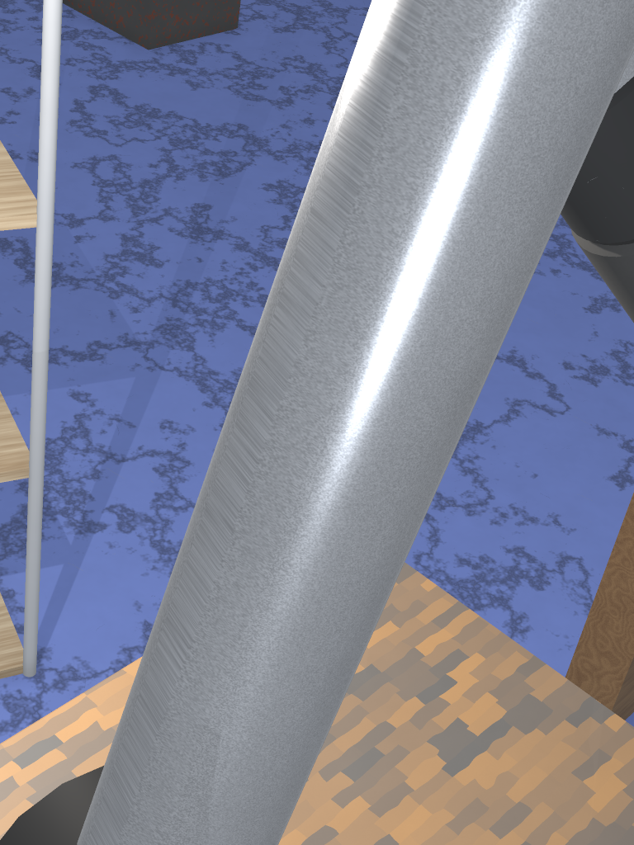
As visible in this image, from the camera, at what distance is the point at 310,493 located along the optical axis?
0.349m

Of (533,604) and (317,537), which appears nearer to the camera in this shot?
(317,537)

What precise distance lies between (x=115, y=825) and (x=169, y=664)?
0.209 feet

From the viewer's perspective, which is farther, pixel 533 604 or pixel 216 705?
pixel 533 604

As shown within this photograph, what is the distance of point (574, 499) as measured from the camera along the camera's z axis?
213.9 cm

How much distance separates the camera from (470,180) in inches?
12.11

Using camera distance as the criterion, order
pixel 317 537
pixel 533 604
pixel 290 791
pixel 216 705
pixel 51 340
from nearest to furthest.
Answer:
pixel 317 537, pixel 216 705, pixel 290 791, pixel 533 604, pixel 51 340

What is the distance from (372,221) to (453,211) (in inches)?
0.75

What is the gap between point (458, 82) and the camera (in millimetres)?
298

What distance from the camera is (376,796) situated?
2.527ft

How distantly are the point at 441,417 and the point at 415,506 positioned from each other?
0.030m

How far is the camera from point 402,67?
30.4cm

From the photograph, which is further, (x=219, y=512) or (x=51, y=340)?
(x=51, y=340)

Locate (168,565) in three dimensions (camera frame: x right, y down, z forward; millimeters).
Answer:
(-203, 196, 1886)

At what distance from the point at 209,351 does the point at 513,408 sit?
51.9cm

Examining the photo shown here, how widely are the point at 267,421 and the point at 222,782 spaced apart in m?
0.114

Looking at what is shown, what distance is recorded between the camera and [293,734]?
39.1 cm

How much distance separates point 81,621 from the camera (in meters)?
1.778

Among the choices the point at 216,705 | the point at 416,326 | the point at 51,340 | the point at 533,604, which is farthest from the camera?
the point at 51,340

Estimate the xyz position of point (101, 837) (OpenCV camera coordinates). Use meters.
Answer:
(-0.066, 0.128, 0.426)

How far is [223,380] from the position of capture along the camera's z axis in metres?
2.256

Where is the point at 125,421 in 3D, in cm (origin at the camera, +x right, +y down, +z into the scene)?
(-29.7, -0.2, 212.9)

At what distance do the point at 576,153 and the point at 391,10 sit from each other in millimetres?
53
